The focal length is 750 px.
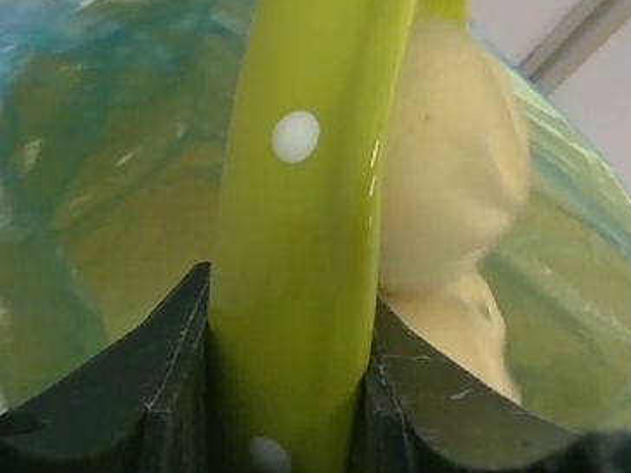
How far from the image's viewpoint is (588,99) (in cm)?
63.9

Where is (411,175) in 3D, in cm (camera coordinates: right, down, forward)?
(1.7, -1.1, 13.7)

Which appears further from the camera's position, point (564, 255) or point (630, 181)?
point (630, 181)

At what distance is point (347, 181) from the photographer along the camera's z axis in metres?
0.097

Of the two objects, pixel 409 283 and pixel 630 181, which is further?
pixel 630 181

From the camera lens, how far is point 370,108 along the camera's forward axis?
95 millimetres

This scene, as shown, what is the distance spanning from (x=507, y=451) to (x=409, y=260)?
0.258 ft

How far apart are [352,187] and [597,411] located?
8.31 inches

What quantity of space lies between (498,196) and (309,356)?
0.207 feet

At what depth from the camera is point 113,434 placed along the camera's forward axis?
68mm

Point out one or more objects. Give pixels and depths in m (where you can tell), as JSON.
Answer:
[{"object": "bin", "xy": [51, 172]}, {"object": "green dotted plate", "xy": [316, 191], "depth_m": 0.098}]

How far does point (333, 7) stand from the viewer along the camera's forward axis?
0.095 m

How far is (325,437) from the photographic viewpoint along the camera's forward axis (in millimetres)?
103

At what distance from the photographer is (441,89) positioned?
0.134 meters

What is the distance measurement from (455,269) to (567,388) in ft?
0.516

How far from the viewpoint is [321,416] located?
0.337 ft

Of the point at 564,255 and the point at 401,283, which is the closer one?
the point at 401,283

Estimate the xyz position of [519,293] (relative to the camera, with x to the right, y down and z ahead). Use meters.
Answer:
(0.078, 0.022, 0.296)
